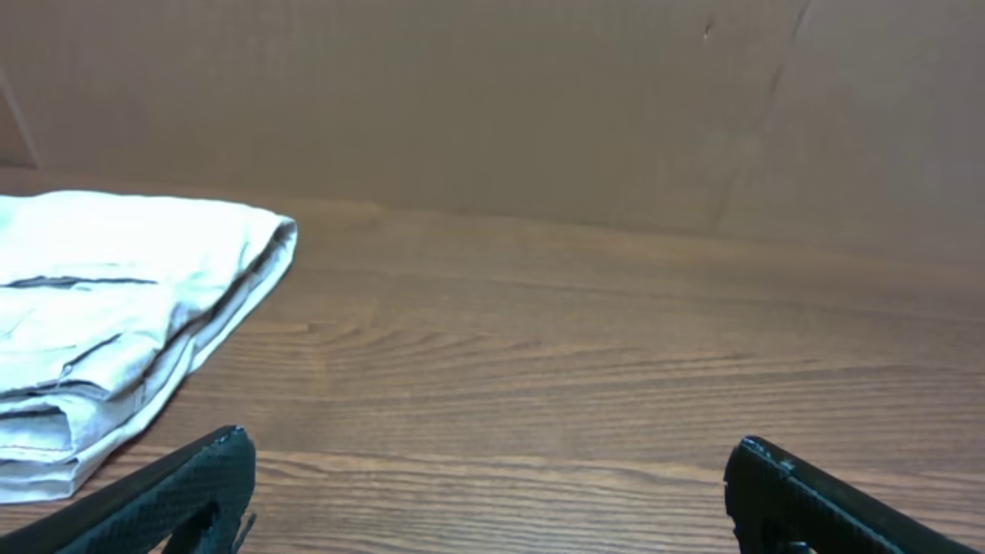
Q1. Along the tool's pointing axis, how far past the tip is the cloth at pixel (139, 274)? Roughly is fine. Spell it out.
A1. twenty-two centimetres

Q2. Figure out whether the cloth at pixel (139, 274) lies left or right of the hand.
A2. left

